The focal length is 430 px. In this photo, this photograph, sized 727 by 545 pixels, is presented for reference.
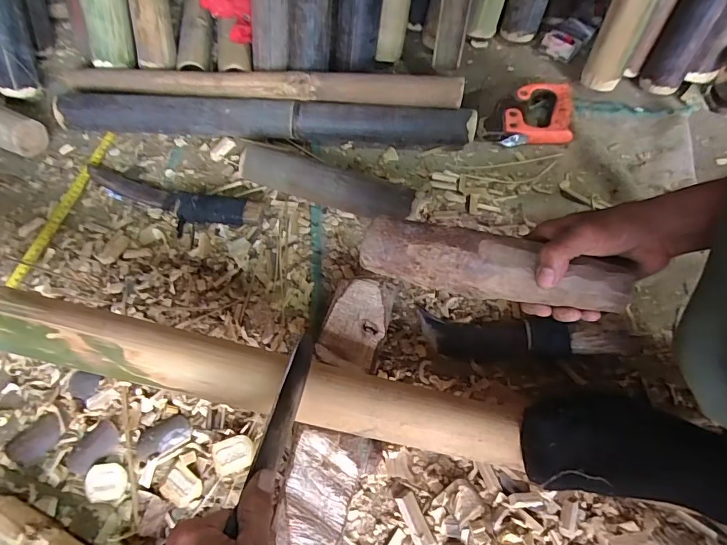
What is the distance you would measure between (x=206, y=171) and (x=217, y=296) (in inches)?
8.71

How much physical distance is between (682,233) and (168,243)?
594 mm

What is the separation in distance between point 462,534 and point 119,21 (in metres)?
0.876

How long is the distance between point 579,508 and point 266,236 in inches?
19.77

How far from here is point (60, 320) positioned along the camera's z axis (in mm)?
399

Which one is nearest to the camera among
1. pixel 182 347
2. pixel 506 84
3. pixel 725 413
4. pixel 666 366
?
pixel 725 413

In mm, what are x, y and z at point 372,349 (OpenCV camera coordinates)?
(10, 89, 484)

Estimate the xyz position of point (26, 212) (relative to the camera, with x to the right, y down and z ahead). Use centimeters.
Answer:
(-50.5, -8.9, 62.0)

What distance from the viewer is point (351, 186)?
0.591 metres

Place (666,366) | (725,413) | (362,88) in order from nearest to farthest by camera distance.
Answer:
(725,413) < (666,366) < (362,88)

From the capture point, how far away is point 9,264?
577mm

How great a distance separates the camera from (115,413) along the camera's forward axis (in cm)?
47.9

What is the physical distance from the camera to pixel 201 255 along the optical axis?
0.591 m

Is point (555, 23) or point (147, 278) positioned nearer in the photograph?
point (147, 278)

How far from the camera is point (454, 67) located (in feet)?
2.455

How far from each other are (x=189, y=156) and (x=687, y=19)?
0.792 meters

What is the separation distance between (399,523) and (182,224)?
0.485 metres

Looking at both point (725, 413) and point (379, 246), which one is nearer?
point (725, 413)

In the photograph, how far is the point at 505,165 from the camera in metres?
0.681

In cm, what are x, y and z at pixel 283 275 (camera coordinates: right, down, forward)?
(-11.2, 0.5, 58.8)

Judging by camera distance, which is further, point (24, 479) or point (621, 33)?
point (621, 33)

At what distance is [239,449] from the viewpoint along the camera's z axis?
462 mm

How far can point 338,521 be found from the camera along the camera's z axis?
405 mm
